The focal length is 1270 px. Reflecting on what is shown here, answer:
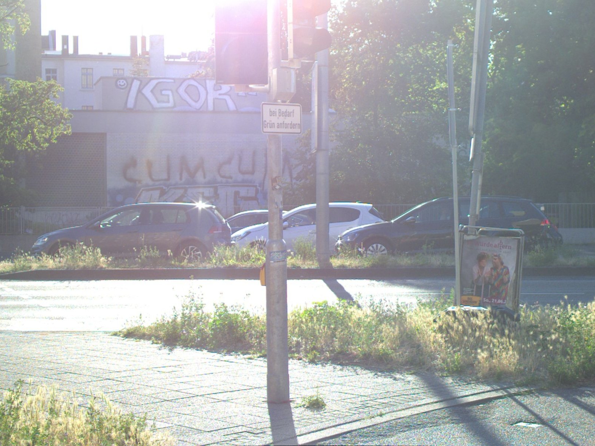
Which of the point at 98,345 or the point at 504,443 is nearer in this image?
the point at 504,443

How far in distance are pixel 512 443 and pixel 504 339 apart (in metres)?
3.49

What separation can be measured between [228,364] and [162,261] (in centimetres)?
1289

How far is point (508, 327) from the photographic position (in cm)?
1183

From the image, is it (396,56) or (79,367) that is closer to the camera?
(79,367)

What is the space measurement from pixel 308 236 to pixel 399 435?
835 inches

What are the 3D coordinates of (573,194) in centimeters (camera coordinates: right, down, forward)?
(970, -101, 4459)

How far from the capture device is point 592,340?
11.8 metres

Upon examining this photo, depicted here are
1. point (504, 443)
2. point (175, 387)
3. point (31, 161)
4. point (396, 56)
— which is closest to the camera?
point (504, 443)

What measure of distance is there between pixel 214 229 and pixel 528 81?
31107 millimetres

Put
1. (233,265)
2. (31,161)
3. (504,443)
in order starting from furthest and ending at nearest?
(31,161)
(233,265)
(504,443)

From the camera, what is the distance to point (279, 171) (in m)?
51.1

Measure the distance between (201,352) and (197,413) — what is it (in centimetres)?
355

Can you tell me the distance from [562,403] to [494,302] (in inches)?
155

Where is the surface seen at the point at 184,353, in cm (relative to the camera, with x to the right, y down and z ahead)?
(-114, 130, 1280)

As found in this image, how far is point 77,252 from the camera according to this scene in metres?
24.0

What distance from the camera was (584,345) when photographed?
37.8ft

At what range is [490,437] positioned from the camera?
8.44 m

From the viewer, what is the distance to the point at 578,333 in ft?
38.9

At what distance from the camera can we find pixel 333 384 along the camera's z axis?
10573 mm

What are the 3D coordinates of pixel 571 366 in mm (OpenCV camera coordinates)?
(2292, 1191, 10643)

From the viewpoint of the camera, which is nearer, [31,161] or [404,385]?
[404,385]

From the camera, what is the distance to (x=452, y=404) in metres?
9.60
